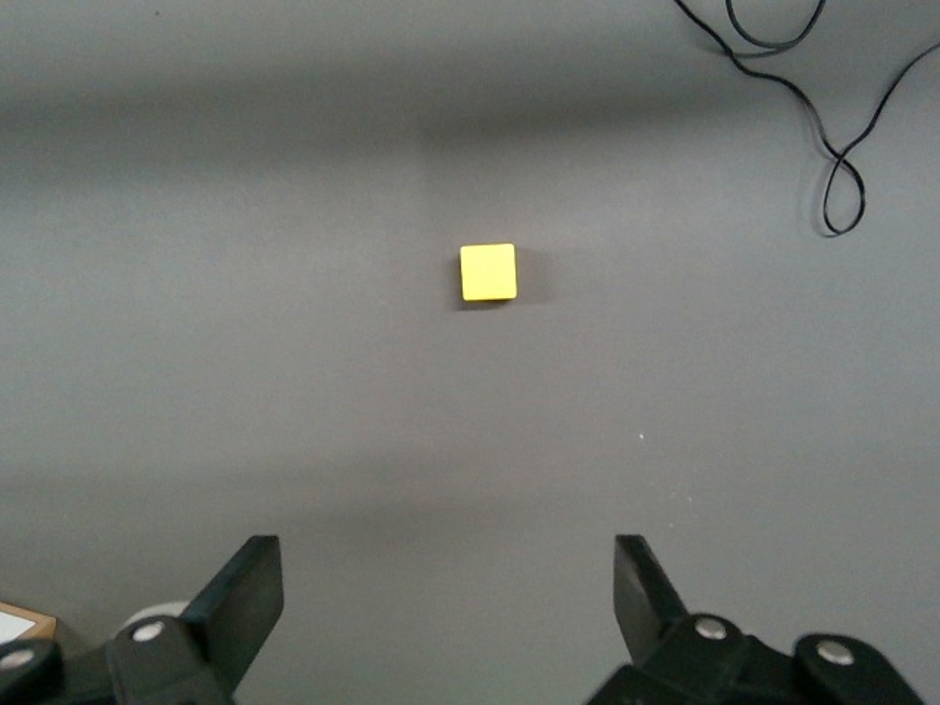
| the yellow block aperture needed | 5.3 cm. |
